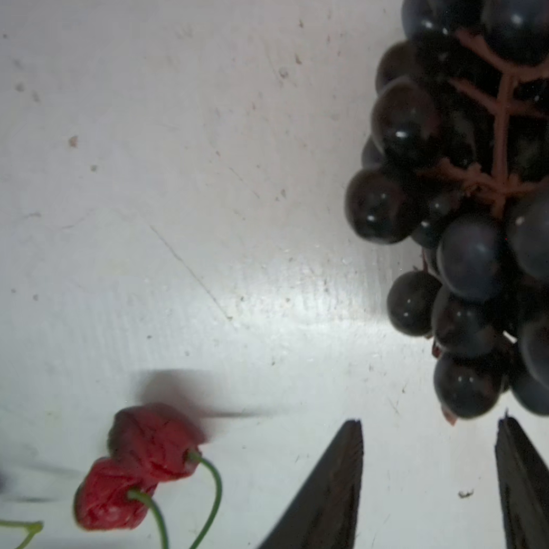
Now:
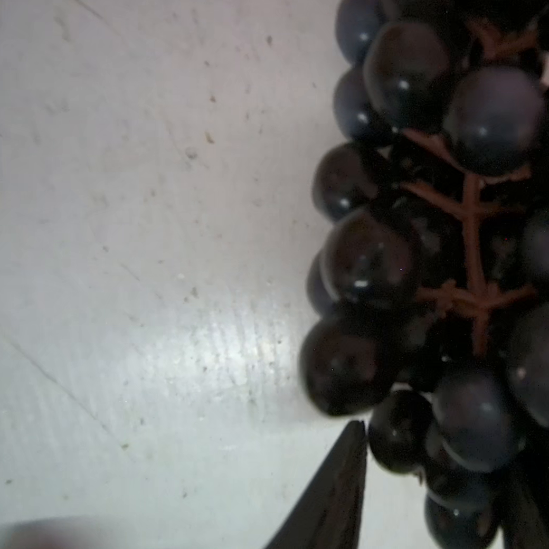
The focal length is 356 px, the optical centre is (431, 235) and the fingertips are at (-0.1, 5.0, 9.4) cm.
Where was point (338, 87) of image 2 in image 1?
[404, 3]
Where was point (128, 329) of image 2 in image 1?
[233, 222]
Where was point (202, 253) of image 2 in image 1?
[290, 160]
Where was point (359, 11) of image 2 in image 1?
out of view
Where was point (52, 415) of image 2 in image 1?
[179, 287]
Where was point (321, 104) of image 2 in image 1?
[390, 28]
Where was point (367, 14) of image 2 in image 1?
out of view
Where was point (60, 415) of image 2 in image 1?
[184, 287]
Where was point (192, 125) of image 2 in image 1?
[285, 48]
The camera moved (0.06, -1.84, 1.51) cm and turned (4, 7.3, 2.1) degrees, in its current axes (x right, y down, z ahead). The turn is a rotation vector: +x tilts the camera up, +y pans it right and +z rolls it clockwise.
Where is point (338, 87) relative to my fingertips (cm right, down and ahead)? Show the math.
In image 1: (404, 3)
Lens distortion: small, but non-square pixels can throw off triangulation
Estimated depth ≈ 8.1 cm
Right of the camera ≈ -2.1 cm
Down from the camera ≈ -3.2 cm
Offset = (right, down, depth) - fingertips = (-2.1, -3.2, 8.1) - (-0.1, 5.0, 9.4) = (-2.0, -8.2, -1.3) cm
Between the fingers? no
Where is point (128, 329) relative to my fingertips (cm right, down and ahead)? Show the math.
In image 1: (233, 222)
Lens distortion: small
Without the rotation = (233, 222) rotated by (-4, -7.3, -2.1) degrees = (169, 256)
Shift in y = 256 - 329 = -73 px
Pixels from centre = 256 - 235 = 21 px
Depth = (focal length · move down - pixels from centre · move ahead) / shift = (356 · (-1.84) - 21 · 1.51) / (-73) = (-655.04 - 31.71) / (-73) = -686.75 / (-73) = 9.4 cm
Right of the camera ≈ -8.0 cm
Down from the camera ≈ 2.3 cm
Offset = (right, down, depth) - fingertips = (-8.0, 2.3, 9.4) - (-0.1, 5.0, 9.4) = (-7.9, -2.7, 0.0) cm
Between the fingers? no
